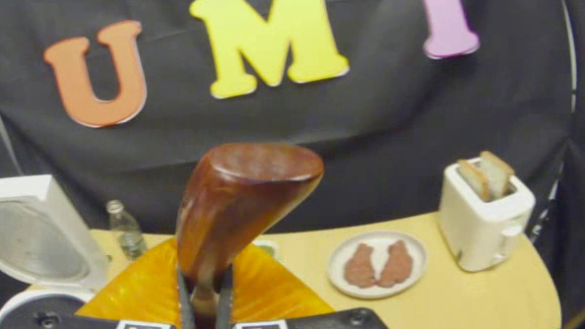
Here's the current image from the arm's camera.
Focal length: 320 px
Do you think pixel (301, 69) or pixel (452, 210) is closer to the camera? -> That would be pixel (452, 210).
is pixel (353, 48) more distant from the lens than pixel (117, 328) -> Yes
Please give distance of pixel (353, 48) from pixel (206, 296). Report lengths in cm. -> The distance is about 78.3cm.
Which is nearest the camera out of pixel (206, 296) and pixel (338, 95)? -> Pixel (206, 296) is nearer.
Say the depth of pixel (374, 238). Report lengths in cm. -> 70.2cm, roughly.
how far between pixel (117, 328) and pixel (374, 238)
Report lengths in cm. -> They're about 69.6cm apart.
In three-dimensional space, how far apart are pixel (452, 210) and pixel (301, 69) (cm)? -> It's about 53.6cm.
